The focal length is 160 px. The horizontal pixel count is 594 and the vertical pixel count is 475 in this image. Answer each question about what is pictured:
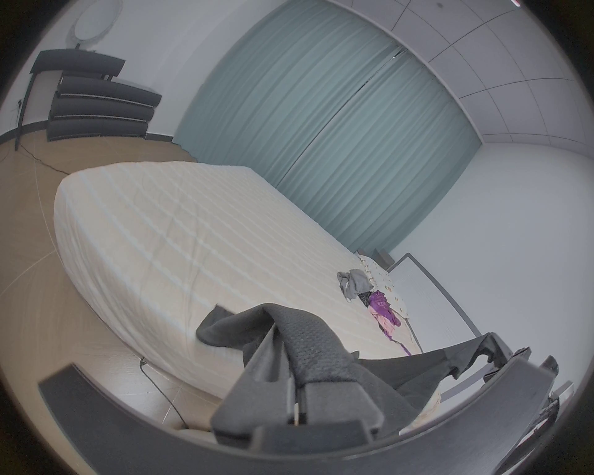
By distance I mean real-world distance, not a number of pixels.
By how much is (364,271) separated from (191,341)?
1466 mm

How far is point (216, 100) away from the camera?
145.7 cm

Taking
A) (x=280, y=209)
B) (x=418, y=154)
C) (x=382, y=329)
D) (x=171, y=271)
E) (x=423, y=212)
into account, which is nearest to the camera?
(x=171, y=271)

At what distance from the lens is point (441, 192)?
1614 millimetres

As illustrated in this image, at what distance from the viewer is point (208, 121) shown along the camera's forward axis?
5.148 feet

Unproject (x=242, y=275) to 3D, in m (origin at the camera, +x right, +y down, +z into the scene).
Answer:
(-0.158, 0.113, 0.451)

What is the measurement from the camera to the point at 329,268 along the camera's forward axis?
92.4cm

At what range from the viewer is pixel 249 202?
869 millimetres

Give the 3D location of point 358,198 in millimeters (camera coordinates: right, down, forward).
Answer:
(721, -462, 1783)

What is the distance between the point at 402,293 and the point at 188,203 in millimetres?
1833

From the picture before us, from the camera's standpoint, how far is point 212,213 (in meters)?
0.561

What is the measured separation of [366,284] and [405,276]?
0.958 metres

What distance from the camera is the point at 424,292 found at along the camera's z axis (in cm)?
118.3

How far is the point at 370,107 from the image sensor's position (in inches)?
53.51

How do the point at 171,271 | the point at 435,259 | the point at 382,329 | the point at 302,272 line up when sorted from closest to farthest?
1. the point at 171,271
2. the point at 302,272
3. the point at 382,329
4. the point at 435,259

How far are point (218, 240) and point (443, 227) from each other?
2.127 m

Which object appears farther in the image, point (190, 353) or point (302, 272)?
point (302, 272)

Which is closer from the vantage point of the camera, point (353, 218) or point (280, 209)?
point (280, 209)

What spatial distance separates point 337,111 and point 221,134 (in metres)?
1.378

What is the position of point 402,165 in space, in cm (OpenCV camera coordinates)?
(123.7, -83.7, 157.0)

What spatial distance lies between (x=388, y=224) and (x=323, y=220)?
2.787 ft

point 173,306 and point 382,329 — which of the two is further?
point 382,329

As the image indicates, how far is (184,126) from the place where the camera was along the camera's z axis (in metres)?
1.598
